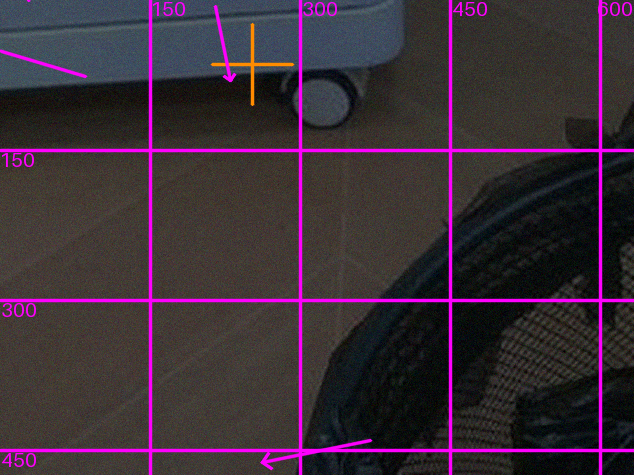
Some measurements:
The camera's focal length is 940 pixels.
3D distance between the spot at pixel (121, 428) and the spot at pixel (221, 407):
5.7 cm.
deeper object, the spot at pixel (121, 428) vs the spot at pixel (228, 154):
The spot at pixel (228, 154).
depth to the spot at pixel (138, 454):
49.8 cm.
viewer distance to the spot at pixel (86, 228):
63.2 cm.
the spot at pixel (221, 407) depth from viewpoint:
51.8 cm.
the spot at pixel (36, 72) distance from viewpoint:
64.8 cm.
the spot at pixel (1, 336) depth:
56.6 cm.
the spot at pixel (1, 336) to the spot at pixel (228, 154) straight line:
20.9 cm.
